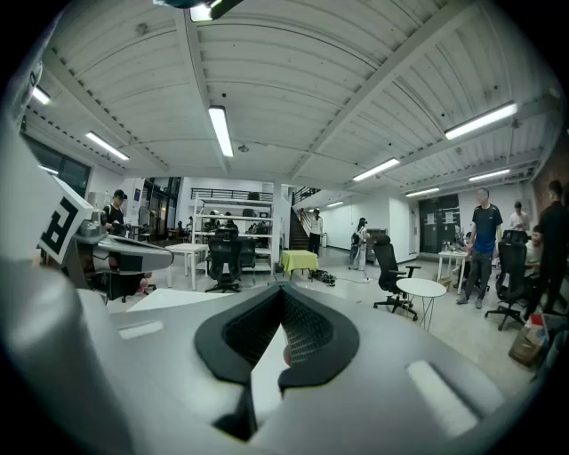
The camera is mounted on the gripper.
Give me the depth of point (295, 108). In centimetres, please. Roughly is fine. Somewhere near 161 cm.
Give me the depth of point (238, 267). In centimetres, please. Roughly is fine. Somewhere near 201 cm.
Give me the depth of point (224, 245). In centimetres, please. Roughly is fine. Somewhere near 182 cm.
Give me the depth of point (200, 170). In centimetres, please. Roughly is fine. Somewhere near 349 cm.
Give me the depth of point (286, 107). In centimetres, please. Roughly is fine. Somewhere near 160 cm.
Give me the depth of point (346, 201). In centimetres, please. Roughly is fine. Somewhere near 569 cm.
